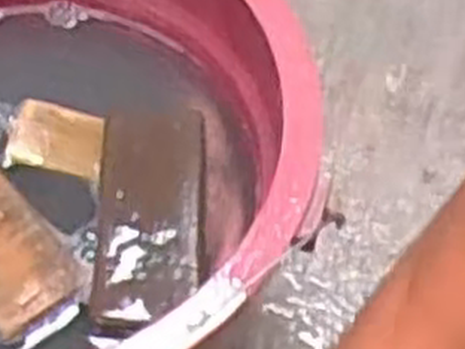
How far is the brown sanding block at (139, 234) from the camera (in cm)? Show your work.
Opposite edges: (152, 112), (142, 328)
Actual size ≈ 10.6 cm
Size in the image = sqrt((152 - 142)^2 + (328 - 112)^2) = 216 px
Focal length ≈ 1030 px
Depth = focal length * actual size / size in the image = 1030 * 10.6 / 216 = 50.5 cm
